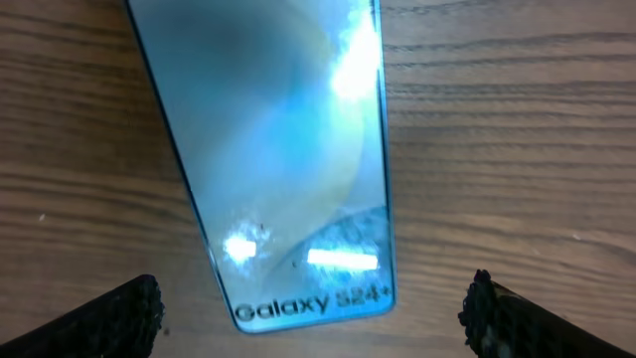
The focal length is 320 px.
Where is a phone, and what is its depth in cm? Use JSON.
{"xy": [263, 65], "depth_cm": 10.4}
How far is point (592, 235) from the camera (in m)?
0.15
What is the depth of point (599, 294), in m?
0.17
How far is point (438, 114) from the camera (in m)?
0.12
